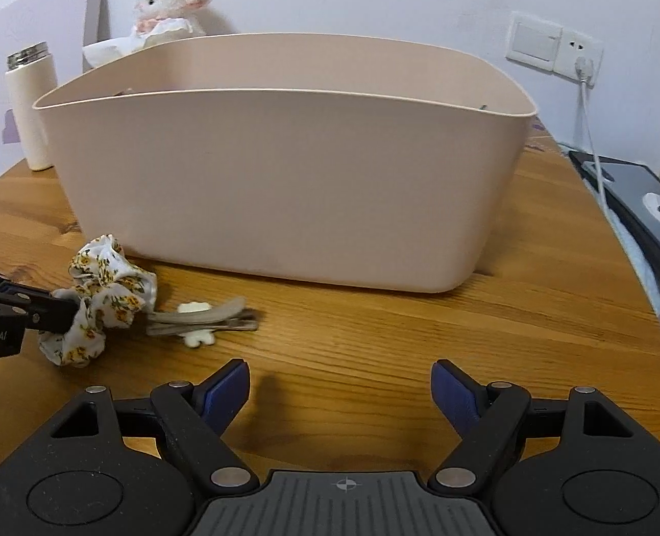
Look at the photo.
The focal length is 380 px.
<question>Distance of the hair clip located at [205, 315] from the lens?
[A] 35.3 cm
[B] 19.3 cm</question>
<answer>[B]</answer>
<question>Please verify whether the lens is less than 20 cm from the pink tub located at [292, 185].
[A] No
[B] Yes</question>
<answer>[B]</answer>
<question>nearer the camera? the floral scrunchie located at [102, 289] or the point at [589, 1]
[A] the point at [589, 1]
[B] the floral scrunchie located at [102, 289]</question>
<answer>[B]</answer>
